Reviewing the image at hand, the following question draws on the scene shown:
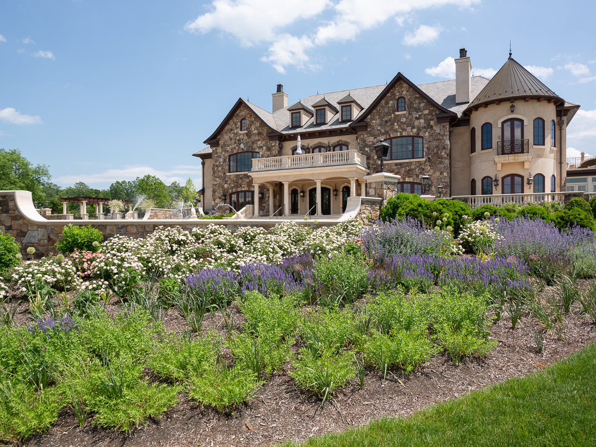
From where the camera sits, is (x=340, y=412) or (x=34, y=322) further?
(x=34, y=322)

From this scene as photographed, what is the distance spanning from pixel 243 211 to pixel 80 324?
67.7 feet

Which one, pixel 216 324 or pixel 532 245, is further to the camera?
pixel 532 245

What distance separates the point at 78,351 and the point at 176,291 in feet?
6.83

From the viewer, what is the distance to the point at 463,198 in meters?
19.4

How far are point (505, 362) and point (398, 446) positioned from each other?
6.28ft

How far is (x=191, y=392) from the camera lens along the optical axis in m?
3.15

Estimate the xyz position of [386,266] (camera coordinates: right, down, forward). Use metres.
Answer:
(1.52, 0.75, 6.31)

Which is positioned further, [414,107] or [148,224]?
[414,107]

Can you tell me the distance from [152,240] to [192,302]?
4.09 m

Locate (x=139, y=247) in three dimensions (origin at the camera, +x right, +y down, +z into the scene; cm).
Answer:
(-340, 50, 774)

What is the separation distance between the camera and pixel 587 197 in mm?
16457

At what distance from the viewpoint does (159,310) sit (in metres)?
5.24

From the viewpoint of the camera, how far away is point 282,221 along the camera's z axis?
33.9 ft

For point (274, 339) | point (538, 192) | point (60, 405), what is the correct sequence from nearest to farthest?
point (60, 405) → point (274, 339) → point (538, 192)

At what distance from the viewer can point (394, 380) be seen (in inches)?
141

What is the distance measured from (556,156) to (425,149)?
706cm

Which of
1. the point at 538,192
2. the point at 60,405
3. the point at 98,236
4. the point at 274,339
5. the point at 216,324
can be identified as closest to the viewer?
the point at 60,405

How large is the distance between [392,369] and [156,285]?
4.50 metres

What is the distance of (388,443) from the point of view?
269 cm

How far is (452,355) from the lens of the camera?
386 cm

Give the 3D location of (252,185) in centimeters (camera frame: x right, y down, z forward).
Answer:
(-336, -282, 2674)

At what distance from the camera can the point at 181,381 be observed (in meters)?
3.62
